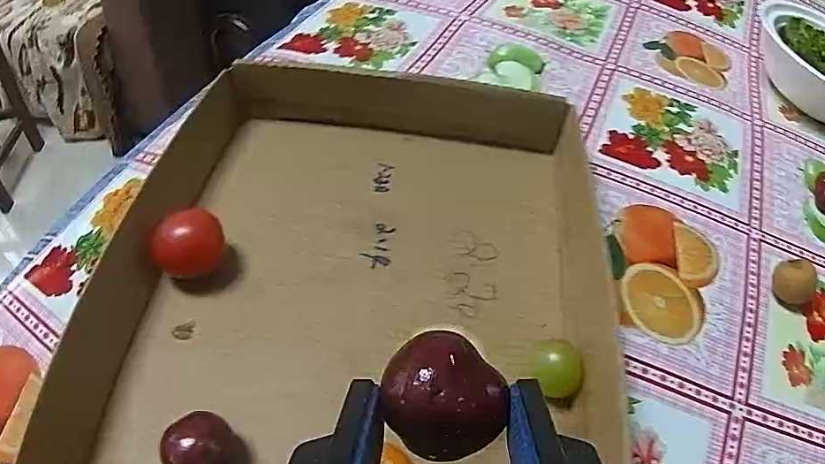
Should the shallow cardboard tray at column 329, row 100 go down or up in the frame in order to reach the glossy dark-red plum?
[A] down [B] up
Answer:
A
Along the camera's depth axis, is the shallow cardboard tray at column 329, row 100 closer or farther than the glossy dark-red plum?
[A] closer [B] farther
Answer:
B
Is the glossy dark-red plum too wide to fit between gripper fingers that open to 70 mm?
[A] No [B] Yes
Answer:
A
